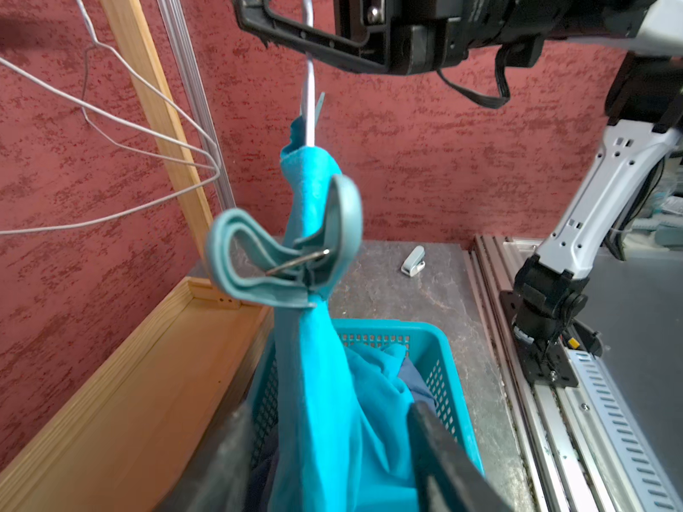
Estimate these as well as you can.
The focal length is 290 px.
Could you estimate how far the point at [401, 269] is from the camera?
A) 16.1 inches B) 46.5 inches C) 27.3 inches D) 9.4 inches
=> C
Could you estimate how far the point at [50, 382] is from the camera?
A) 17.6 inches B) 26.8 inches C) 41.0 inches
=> A
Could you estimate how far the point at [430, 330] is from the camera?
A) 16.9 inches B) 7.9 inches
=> A
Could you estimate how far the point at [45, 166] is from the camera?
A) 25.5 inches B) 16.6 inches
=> B
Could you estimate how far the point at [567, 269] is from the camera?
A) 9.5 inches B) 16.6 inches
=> B
